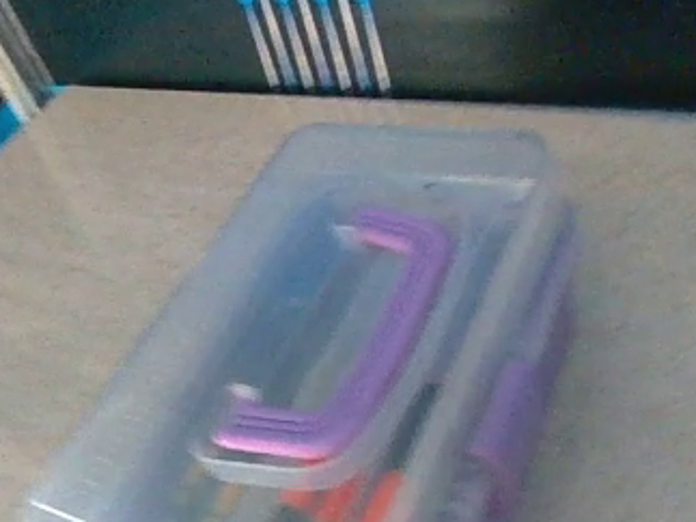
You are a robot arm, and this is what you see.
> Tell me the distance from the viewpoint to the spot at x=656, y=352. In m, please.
0.437 m
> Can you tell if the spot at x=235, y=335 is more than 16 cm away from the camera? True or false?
true
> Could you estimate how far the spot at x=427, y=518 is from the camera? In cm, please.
30.5 cm
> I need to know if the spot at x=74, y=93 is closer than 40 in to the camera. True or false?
true
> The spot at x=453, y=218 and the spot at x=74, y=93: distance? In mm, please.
583 mm
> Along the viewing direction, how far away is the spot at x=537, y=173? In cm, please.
40.0 cm
